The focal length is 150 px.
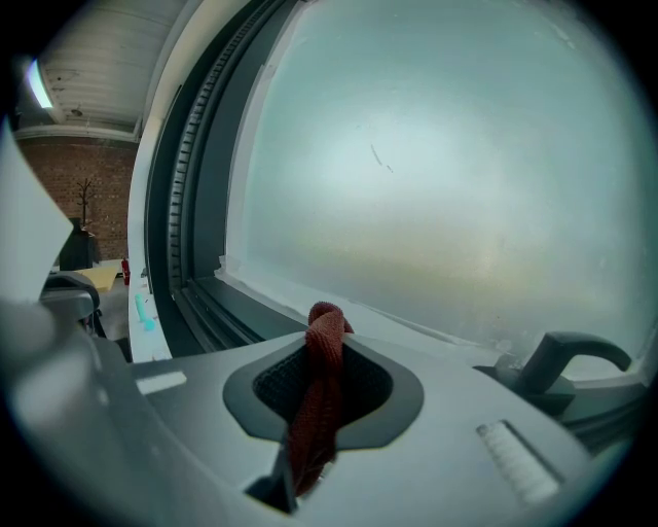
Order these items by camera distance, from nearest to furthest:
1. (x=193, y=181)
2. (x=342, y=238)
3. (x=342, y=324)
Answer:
1. (x=342, y=324)
2. (x=342, y=238)
3. (x=193, y=181)

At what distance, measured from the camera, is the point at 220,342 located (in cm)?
11.7

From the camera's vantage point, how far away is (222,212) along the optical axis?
8.30 inches

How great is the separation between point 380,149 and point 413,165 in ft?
0.10

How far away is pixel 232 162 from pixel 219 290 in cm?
19.5

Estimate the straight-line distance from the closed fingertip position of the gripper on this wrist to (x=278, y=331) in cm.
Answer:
4.9

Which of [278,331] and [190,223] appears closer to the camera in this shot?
[278,331]

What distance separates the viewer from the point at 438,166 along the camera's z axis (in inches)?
3.48

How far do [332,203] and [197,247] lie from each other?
207mm

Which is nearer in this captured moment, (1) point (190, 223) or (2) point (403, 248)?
(2) point (403, 248)

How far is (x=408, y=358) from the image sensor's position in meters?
0.07

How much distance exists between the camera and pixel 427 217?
97 mm

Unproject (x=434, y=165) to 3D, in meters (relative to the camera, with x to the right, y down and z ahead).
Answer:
(0.075, -0.067, 0.090)

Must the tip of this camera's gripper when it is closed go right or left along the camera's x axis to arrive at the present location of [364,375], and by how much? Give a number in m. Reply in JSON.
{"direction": "right", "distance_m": 0.025}

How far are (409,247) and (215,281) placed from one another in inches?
10.01

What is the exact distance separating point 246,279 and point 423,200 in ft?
0.74

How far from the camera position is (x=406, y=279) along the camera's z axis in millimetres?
108

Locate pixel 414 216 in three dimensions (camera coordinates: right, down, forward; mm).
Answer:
(61, -30, 101)

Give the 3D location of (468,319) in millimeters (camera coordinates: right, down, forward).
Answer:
(100, 44, 87)

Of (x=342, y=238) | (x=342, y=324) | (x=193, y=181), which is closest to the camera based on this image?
(x=342, y=324)

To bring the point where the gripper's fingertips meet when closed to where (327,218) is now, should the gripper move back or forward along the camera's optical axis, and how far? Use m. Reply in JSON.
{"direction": "forward", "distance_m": 0.028}

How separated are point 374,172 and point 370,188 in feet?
0.05

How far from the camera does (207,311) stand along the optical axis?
0.488ft

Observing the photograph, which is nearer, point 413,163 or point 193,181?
point 413,163

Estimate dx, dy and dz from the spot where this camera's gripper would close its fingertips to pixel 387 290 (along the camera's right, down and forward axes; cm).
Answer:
(5.1, -2.8, 0.9)

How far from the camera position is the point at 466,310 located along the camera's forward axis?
8.7 cm

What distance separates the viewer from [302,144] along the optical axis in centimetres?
14.1
